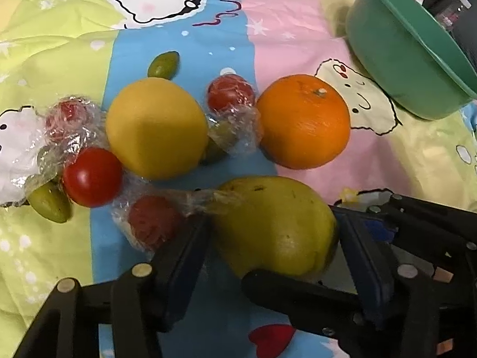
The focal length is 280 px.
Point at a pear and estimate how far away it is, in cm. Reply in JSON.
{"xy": [278, 224], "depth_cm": 10.9}
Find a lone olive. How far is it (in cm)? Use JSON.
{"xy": [164, 65], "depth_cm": 18.2}
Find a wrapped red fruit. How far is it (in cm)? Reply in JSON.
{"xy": [152, 220], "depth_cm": 11.5}
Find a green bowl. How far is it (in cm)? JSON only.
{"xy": [413, 56], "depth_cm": 22.0}
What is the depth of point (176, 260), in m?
0.082
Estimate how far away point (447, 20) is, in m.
0.638
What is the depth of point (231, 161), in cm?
17.3
